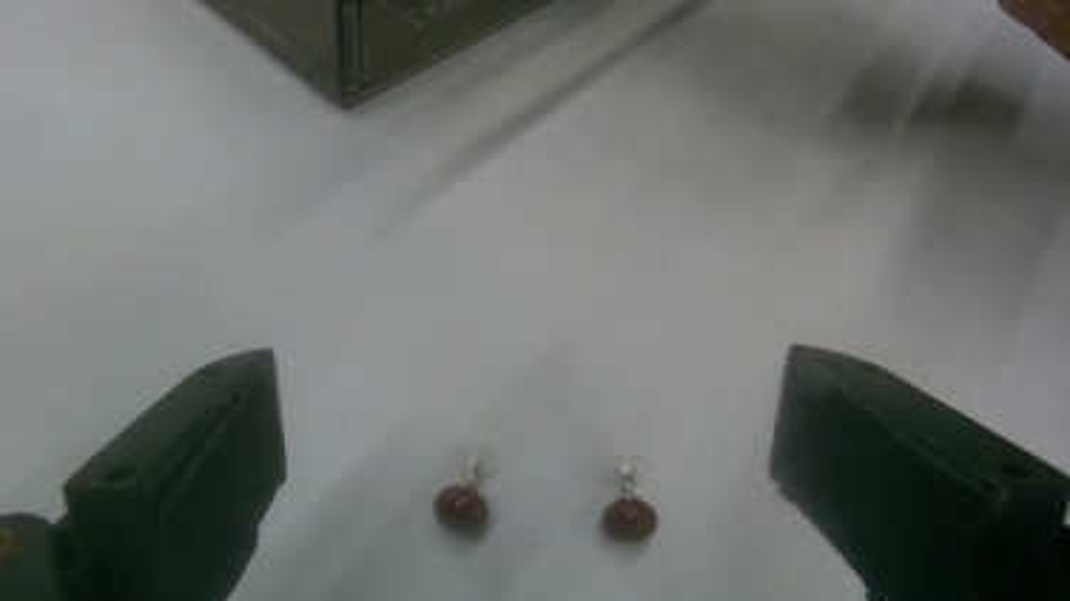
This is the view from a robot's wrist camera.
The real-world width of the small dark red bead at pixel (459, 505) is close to 11 mm.
